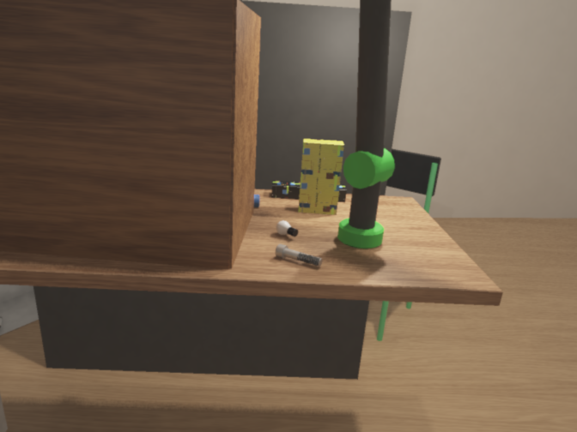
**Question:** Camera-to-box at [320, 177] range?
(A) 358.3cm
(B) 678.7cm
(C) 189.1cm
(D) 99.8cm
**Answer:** D

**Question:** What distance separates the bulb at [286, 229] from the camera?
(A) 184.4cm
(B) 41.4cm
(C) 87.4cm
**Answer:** C

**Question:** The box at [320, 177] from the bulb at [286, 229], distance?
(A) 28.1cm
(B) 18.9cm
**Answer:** B

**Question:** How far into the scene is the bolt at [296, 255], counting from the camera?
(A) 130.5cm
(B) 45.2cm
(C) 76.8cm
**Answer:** C

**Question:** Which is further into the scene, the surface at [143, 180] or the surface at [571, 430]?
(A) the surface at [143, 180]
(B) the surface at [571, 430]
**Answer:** B

